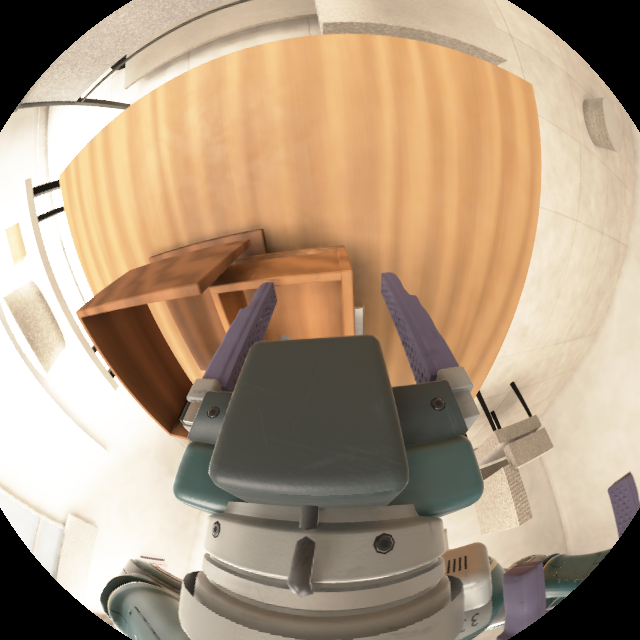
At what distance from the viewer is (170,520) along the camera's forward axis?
153.4cm

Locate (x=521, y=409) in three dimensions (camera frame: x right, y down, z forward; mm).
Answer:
(2728, 1211, 1975)

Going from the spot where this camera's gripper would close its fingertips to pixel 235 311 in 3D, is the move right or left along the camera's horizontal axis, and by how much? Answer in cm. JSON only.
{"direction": "left", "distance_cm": 8.9}

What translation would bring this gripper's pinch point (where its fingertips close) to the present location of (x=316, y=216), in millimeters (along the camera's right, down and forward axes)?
(-10, -88, 60)

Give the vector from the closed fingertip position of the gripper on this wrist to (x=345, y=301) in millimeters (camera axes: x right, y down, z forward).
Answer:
(14, 11, 5)

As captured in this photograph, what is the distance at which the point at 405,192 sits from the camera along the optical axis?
20.5cm

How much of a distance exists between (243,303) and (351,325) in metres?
0.119

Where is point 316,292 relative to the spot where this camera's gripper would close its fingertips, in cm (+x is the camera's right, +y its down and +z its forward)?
(-1.0, -0.5, 8.0)

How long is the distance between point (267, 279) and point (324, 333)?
0.129m

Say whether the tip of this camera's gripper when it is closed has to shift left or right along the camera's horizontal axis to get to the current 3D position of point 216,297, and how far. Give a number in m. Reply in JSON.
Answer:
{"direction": "left", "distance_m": 0.095}

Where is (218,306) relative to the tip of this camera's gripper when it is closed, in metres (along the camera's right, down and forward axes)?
(-0.095, 0.013, 0.016)

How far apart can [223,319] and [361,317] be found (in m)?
0.132

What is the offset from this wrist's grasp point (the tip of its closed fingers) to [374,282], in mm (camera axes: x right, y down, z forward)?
(62, -21, 103)

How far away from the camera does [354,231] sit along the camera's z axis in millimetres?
235

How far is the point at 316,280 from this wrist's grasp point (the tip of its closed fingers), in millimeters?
10

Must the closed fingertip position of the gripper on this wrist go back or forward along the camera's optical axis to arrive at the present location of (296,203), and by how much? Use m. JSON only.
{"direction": "forward", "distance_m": 0.052}

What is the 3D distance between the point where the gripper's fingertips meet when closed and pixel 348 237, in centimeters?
10.3

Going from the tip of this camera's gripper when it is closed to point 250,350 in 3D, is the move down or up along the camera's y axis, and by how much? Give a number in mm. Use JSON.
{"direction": "down", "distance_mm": 32}

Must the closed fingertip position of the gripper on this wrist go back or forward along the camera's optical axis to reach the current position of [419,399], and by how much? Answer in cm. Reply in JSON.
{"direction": "back", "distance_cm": 11.0}

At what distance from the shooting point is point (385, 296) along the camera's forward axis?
0.150 m
